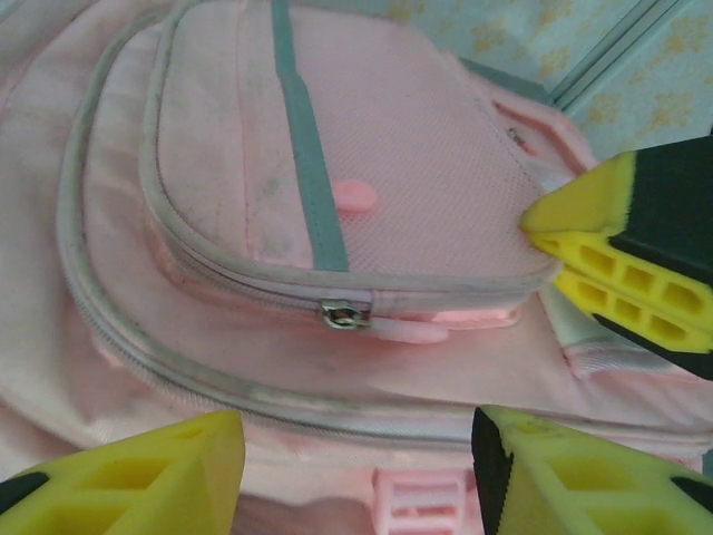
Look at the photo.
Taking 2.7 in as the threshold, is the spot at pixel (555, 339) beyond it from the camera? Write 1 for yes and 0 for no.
1
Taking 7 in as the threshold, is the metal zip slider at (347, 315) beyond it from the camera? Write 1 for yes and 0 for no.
0
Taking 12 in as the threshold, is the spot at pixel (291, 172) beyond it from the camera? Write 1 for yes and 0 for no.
0
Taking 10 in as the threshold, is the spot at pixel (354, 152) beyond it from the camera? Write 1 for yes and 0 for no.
0
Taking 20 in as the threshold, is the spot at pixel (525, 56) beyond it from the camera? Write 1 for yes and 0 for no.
1
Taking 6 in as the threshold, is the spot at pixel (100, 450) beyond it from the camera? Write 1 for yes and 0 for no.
0
